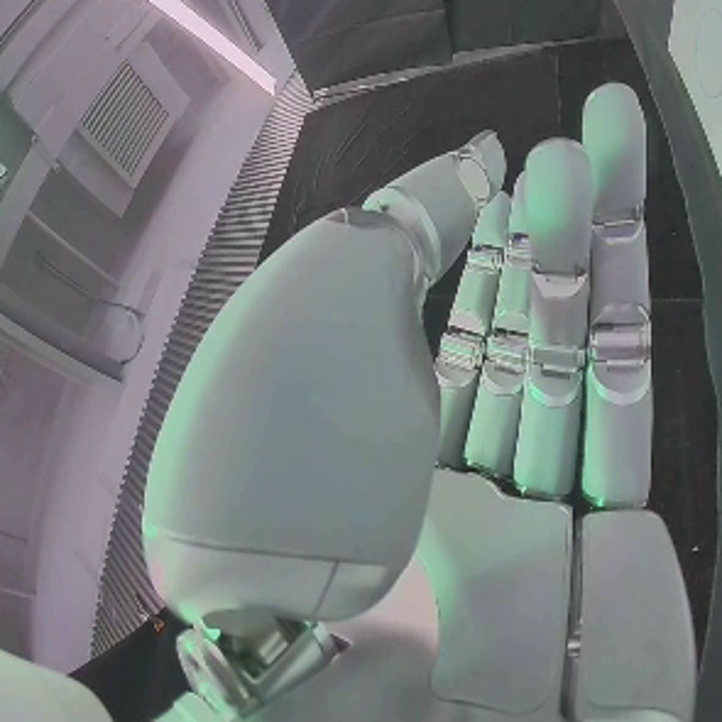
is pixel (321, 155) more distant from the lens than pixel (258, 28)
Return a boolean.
false
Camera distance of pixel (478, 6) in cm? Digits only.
84.8
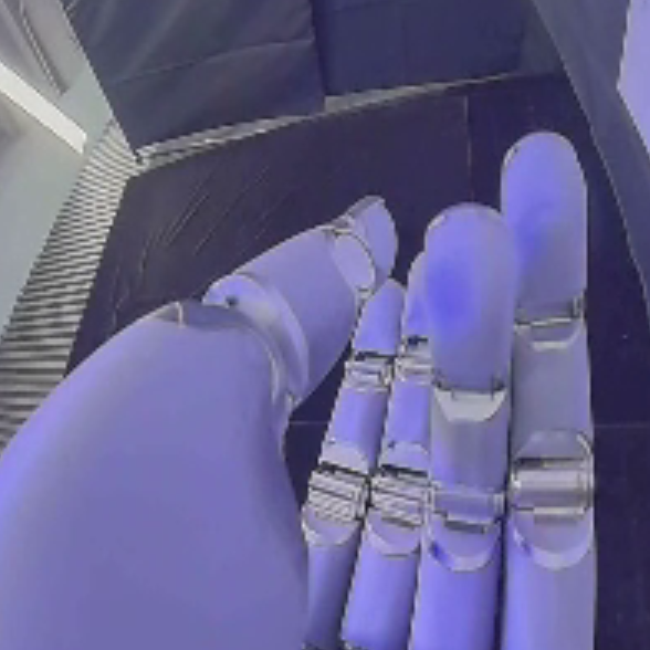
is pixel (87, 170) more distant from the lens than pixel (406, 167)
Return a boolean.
true
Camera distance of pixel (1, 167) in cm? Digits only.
187.6
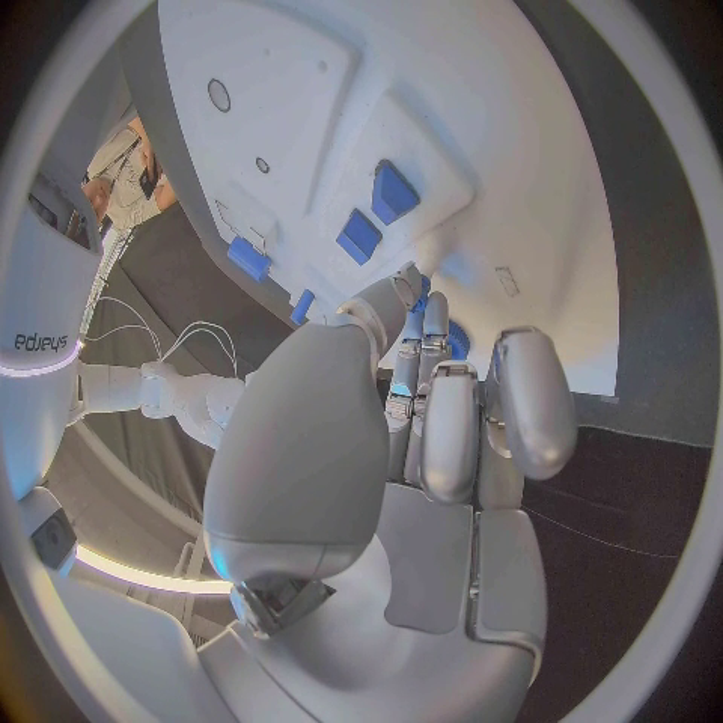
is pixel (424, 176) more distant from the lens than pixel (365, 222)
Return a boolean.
false
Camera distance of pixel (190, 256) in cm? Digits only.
76.7
